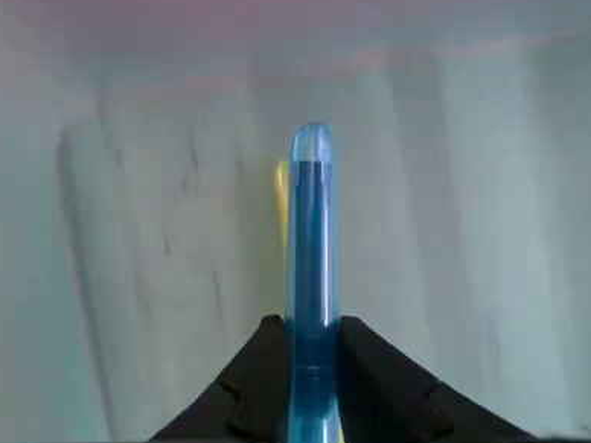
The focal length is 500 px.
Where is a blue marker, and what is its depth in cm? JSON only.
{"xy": [311, 239], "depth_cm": 10.4}
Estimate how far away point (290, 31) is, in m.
0.151
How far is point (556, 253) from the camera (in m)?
0.161
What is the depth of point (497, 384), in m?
0.160
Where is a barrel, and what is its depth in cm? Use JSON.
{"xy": [308, 337], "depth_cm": 10.0}
